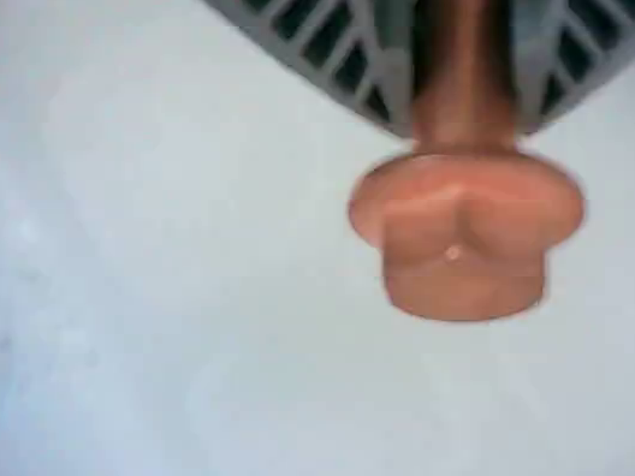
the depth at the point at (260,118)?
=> It's about 23.7 cm away.
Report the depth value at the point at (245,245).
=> Its depth is about 23.9 cm.
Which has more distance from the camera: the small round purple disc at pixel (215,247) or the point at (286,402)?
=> There isn't a small round purple disc in this view.
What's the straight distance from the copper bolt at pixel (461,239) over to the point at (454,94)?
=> Somewhere around 2.3 cm.
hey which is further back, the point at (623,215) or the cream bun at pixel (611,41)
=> I don't see the cream bun anywhere in the frame.
